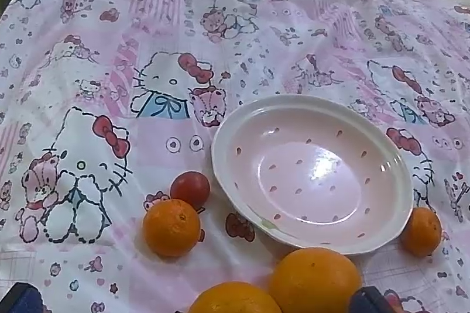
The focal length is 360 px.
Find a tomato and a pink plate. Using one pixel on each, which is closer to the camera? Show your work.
Tomato: at (190, 188), depth ≈ 28.9 cm
Pink plate: at (314, 175), depth ≈ 34.5 cm
Depths: 28.9 < 34.5
Answer: tomato
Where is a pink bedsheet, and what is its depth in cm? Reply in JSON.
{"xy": [109, 77], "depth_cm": 37.7}
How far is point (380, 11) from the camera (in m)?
0.534
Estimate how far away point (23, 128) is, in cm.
33.2
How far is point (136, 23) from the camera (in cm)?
46.6
